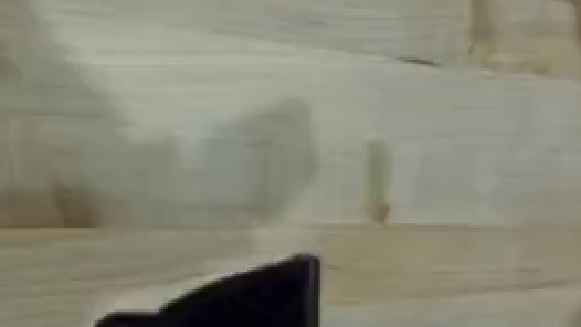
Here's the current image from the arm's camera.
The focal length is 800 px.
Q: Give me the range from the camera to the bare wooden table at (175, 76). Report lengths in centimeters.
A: 37.8 centimeters.
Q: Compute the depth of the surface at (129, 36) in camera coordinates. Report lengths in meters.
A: 0.365 meters.
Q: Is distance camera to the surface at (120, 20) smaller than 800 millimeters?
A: Yep.
